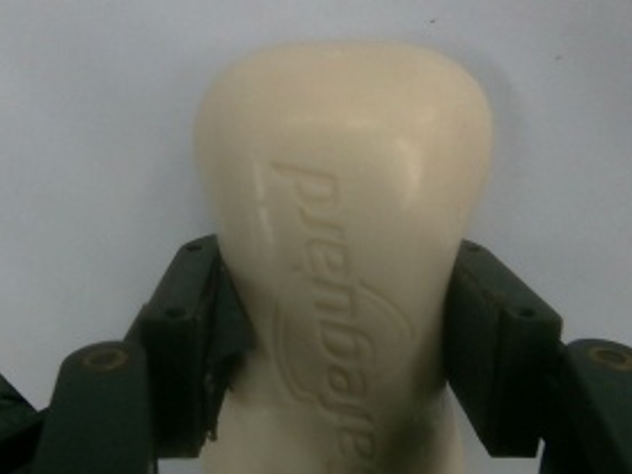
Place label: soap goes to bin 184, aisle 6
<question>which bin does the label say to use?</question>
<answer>The label says bin 184.</answer>
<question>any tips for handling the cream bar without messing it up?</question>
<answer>Use gentle, even pressure on its narrow waist, since the smooth surface could slip or get dented.</answer>
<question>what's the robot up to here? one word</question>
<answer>Grasping</answer>
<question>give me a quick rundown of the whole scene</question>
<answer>A smooth cream-colored bar with embossed lettering lies on a plain whitish surface. Dark gripper fingers are on its left and right sides, at the narrower middle. There are a couple of tiny dark specks on the surface near the top right.</answer>
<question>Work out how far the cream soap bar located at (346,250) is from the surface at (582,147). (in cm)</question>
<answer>approx. 5.9 cm</answer>
